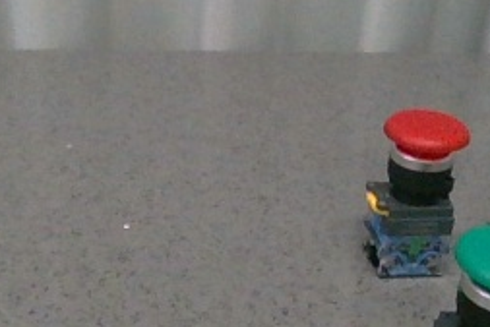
From the middle of the image, which direction, right or left, should a sideways sweep go so that it reaches the border having never met the red-capped button at (423, 134)?

Left

Suppose the image is mirrored so that its top and bottom trade places. Is the red-capped button at (423, 134) then on the left or right side?

Right

